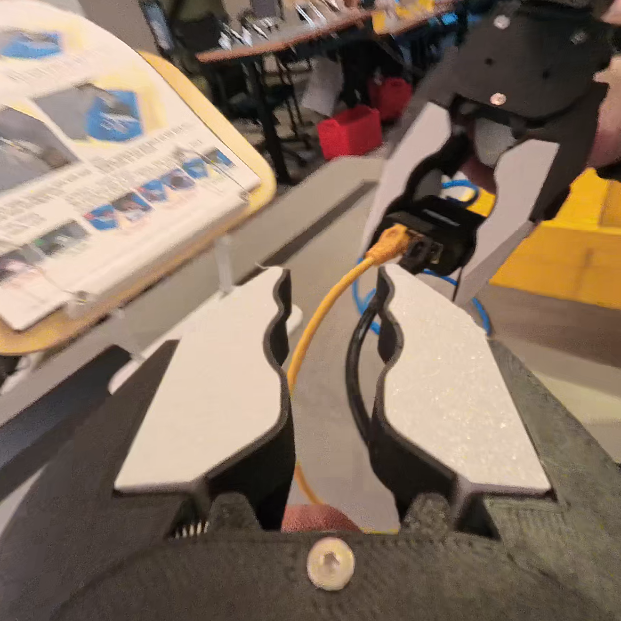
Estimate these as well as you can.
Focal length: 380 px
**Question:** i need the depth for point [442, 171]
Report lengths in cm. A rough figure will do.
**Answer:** Approximately 24 cm

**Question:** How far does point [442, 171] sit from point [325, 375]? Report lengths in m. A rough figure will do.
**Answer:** Approximately 0.26 m

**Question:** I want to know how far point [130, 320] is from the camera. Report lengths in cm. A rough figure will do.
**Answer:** Approximately 61 cm

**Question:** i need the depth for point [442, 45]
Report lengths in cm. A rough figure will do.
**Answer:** Approximately 424 cm

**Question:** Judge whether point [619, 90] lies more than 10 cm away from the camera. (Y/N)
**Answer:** Y

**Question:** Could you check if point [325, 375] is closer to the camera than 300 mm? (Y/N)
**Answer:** N

